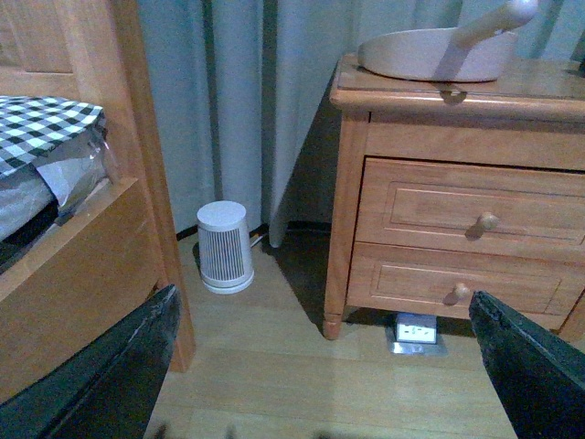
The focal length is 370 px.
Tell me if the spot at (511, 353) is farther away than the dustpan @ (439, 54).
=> No
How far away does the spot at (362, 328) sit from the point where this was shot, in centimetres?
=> Close to 78.5 centimetres.
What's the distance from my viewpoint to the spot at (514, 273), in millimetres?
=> I'd estimate 582 millimetres.
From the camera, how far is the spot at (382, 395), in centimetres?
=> Around 65.7 centimetres.
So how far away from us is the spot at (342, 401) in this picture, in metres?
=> About 0.651 metres.
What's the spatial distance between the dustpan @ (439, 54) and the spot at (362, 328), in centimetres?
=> That's roughly 54.6 centimetres.
